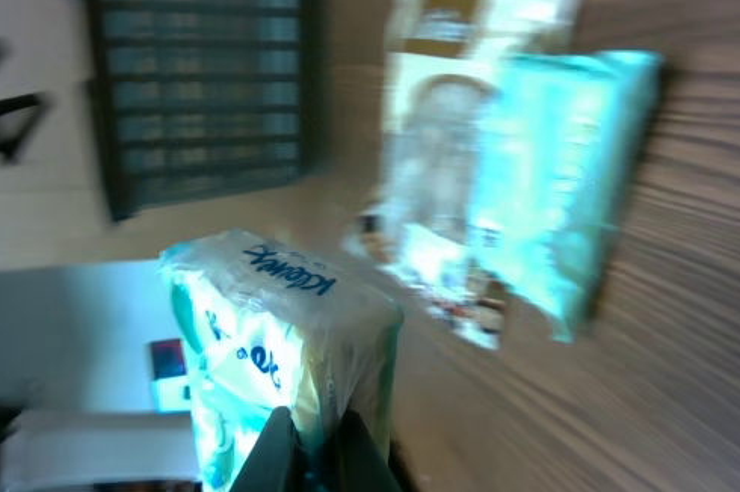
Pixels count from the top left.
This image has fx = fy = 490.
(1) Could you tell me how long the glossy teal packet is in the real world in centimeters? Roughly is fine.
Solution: ~11 cm
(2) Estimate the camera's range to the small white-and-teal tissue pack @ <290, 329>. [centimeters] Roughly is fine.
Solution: ~9 cm
